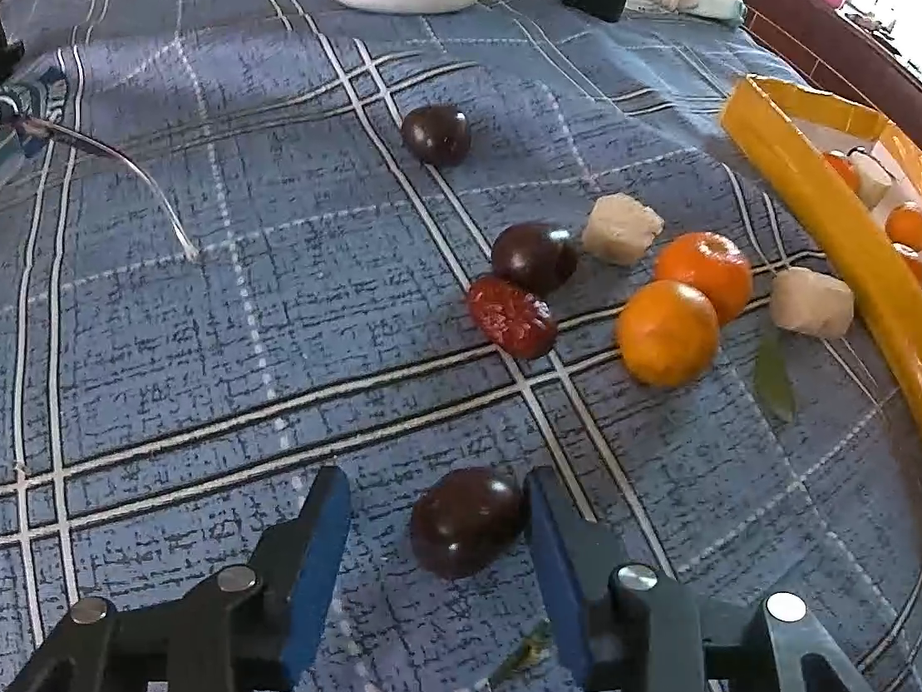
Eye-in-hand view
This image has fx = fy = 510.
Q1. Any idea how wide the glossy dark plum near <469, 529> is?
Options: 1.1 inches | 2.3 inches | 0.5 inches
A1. 1.1 inches

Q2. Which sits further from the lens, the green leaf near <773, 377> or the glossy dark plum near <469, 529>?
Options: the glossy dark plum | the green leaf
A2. the green leaf

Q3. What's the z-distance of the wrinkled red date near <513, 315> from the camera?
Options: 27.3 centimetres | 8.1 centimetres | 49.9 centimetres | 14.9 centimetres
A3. 14.9 centimetres

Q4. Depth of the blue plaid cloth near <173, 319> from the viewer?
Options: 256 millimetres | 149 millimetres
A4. 149 millimetres

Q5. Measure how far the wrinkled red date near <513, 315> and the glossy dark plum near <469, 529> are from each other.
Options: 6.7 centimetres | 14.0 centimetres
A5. 6.7 centimetres

